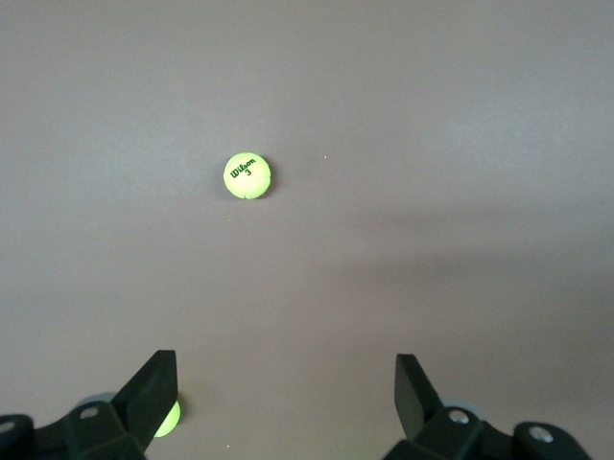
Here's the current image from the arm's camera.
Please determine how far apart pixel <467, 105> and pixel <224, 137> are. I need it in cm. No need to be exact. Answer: Close to 39 centimetres.
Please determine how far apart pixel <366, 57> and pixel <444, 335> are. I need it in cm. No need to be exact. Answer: Close to 47 centimetres.
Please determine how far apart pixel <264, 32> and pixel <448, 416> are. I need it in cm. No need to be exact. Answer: Close to 59 centimetres.
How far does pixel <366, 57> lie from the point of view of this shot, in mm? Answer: Estimated at 568 millimetres.
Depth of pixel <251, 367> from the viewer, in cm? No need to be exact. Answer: I'd say 64 centimetres.
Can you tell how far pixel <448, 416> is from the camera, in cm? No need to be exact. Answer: 10 centimetres.
